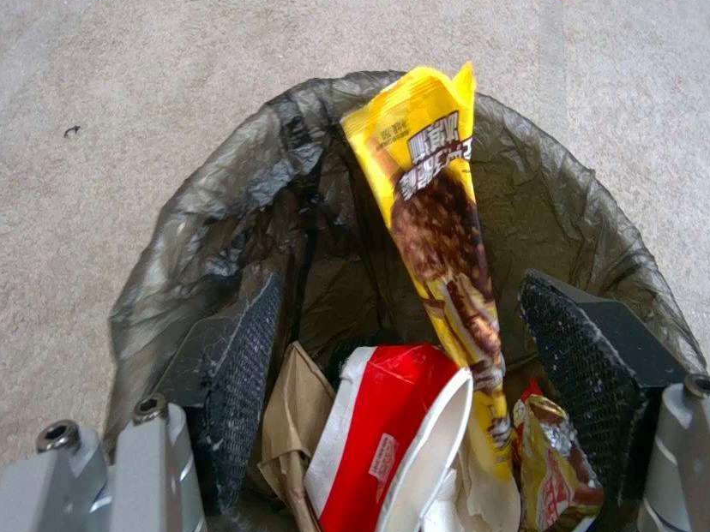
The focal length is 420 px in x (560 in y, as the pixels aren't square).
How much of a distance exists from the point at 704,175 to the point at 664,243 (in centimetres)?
17.1

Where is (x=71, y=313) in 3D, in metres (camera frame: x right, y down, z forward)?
(-0.297, 0.038, 0.444)

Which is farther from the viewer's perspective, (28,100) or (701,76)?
(701,76)

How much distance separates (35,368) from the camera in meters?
0.419

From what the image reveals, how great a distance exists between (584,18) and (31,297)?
950 mm

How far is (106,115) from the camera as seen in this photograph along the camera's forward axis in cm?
54.9

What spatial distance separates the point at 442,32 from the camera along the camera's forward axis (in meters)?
0.717

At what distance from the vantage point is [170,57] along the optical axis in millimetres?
600

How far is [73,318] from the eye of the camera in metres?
0.442

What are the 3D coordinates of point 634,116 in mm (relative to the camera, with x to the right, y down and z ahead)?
(489, -196, 707)

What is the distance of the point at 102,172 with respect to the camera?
20.22 inches

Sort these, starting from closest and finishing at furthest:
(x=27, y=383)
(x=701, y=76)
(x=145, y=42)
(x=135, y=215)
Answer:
(x=27, y=383), (x=135, y=215), (x=145, y=42), (x=701, y=76)

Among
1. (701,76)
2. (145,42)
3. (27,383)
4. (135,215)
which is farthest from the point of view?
(701,76)

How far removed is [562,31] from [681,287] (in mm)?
415

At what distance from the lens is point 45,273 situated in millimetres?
457

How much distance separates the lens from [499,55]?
71.6cm

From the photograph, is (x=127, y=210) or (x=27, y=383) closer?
(x=27, y=383)

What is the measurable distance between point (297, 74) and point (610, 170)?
0.500 meters

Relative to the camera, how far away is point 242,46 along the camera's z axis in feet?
2.064

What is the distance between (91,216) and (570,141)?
2.230ft

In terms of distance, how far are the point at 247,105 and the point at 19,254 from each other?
0.294 meters

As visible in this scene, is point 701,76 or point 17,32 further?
point 701,76

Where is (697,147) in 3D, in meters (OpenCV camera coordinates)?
(0.595, -0.154, 0.698)
